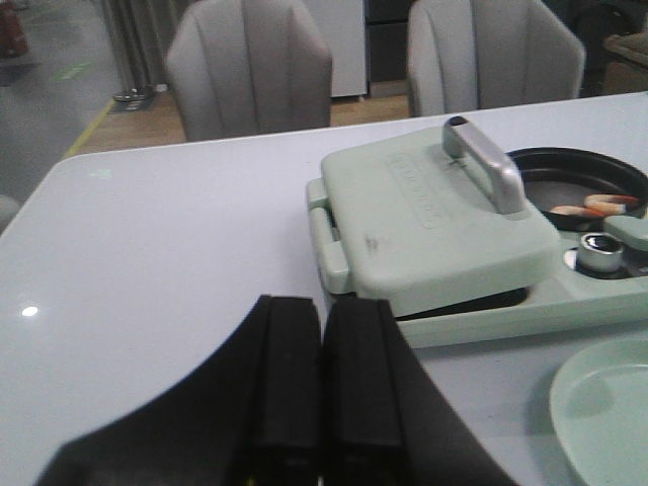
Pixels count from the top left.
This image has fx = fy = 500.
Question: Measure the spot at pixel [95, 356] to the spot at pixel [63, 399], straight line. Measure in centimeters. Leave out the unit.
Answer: 4.9

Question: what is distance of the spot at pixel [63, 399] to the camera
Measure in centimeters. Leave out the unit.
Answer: 42.6

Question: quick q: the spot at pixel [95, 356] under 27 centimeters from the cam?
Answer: Nope.

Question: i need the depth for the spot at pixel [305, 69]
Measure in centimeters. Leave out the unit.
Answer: 149.7

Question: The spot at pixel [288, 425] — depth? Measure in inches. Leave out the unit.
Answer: 2.9

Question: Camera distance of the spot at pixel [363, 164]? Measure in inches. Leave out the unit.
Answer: 21.1

